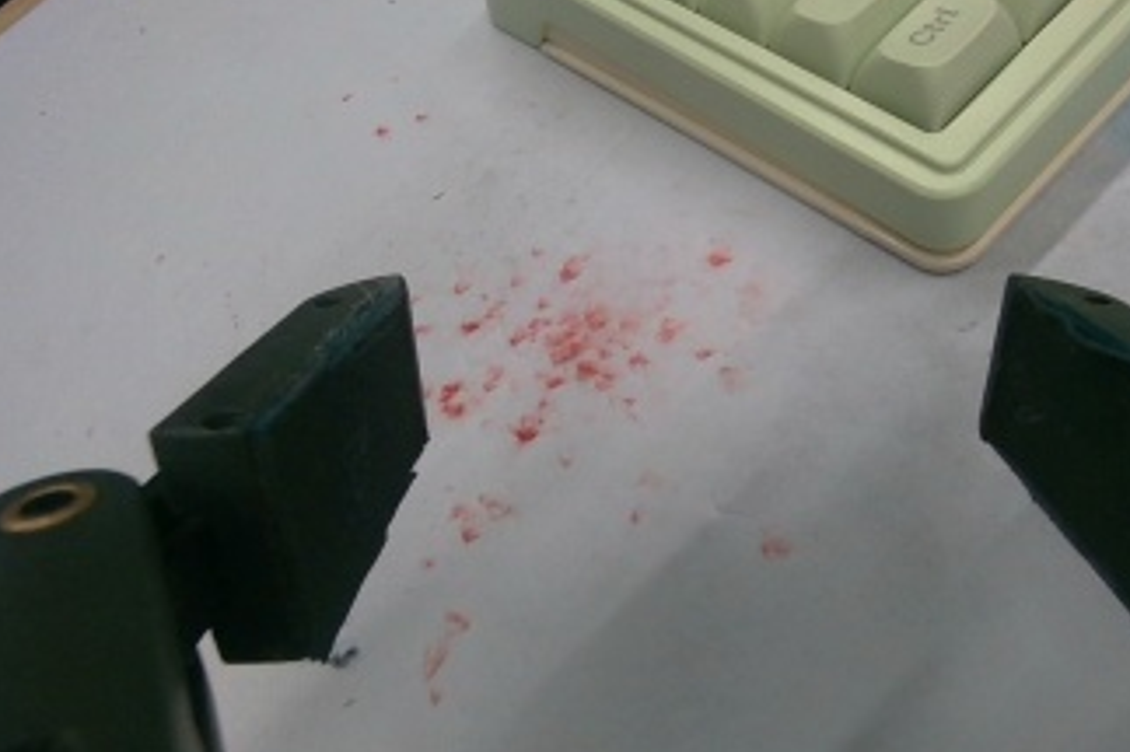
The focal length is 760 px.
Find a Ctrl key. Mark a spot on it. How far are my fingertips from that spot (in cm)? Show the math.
Where the fingertips would meet: at (699, 338), depth ≈ 10.8 cm
Ctrl key: at (949, 47), depth ≈ 11.8 cm
Ahead = object depth - fingertip depth = 11.8 - 10.8 = 1.0 cm
Right of the fingertips ≈ 4.0 cm
Down from the fingertips ≈ -4.6 cm
Total distance = √(ahead² + right² + down²) = √(1.0² + 4.0² + (-4.6)²) = 6.2 cm
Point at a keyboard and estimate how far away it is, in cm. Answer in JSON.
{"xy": [897, 78], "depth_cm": 12.1}
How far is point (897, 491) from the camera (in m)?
0.119
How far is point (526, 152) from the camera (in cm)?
18.1
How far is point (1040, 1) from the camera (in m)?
0.122
